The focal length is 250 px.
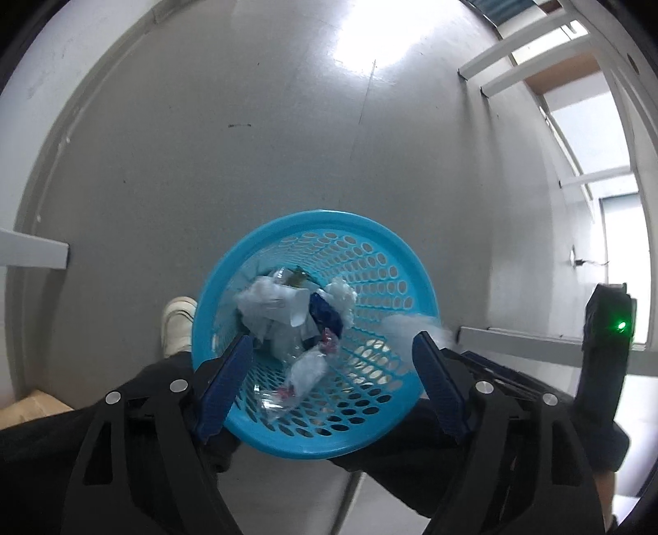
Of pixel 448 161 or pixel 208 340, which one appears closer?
pixel 208 340

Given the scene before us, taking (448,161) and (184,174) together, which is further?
(448,161)

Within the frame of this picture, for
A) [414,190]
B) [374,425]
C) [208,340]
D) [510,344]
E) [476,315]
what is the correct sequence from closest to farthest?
[208,340]
[374,425]
[510,344]
[414,190]
[476,315]

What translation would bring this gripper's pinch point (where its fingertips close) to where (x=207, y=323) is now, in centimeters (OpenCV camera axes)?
(-11.2, 1.0, 7.1)

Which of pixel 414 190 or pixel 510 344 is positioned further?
pixel 414 190

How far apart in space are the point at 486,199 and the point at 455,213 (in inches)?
8.09

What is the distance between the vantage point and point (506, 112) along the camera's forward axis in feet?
2.944

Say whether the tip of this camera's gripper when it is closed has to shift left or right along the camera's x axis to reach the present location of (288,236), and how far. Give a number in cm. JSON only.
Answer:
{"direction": "left", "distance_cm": 4.3}

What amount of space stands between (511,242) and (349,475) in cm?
95.3

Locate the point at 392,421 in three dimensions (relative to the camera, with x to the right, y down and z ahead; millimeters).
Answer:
(72, 181, 264)

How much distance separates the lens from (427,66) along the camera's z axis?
2.225 ft

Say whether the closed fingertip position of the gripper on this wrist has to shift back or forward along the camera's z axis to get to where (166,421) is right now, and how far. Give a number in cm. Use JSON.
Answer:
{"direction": "back", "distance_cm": 7.7}

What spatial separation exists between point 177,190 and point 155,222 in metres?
0.074

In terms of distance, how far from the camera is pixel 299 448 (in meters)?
0.223

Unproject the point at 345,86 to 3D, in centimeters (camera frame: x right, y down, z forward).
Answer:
(3.3, -49.4, 54.0)

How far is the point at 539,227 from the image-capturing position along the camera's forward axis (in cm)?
92.4

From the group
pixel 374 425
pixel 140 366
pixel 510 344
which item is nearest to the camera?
pixel 374 425

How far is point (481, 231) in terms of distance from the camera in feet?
2.315

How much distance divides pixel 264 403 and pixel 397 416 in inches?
6.31

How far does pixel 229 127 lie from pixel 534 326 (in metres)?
1.358

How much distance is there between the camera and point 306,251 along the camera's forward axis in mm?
354

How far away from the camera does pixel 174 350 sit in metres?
0.340

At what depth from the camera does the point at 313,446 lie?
23.3 cm

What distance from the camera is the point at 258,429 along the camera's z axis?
0.218 m

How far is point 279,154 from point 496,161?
84.3 cm

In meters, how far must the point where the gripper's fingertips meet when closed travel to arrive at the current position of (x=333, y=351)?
0.279

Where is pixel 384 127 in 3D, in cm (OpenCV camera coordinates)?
(13.5, -38.0, 57.8)
